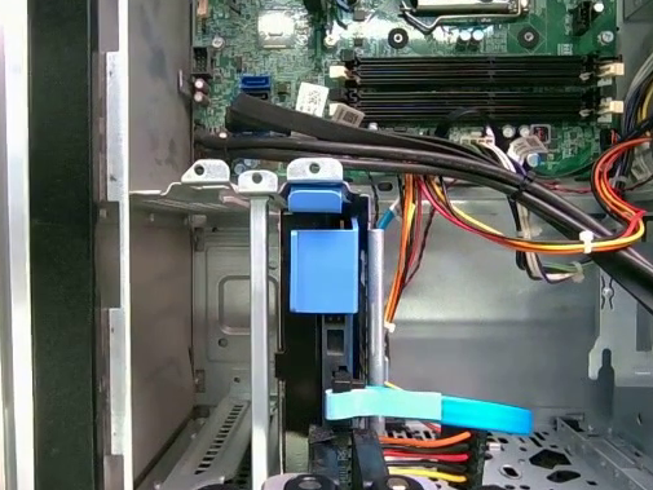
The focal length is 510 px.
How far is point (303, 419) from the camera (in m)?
0.165
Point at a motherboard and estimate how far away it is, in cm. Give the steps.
Pixel: (413, 31)
Edges: (194, 53), (614, 53)
Apparent span = 614 - 194 = 420 px
True span ≈ 24.3 cm
Depth = focal length × true span / apparent span = 510 × 24.3 / 420 = 29.5 cm
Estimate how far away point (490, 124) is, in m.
0.287
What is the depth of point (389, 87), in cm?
29.2
